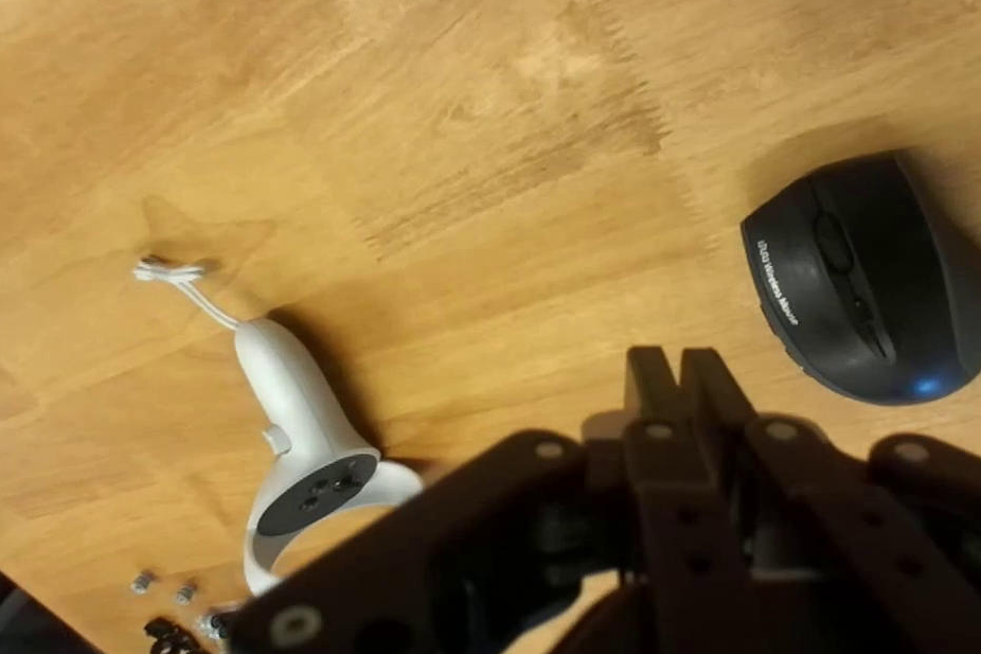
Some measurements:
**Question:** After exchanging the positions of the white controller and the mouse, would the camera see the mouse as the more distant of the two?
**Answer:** Yes

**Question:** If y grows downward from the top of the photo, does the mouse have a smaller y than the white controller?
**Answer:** Yes

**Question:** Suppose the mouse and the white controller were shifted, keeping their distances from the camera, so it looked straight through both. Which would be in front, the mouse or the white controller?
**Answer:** The mouse

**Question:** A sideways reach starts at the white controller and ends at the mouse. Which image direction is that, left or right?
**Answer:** Right

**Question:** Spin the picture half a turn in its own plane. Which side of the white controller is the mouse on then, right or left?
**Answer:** Left

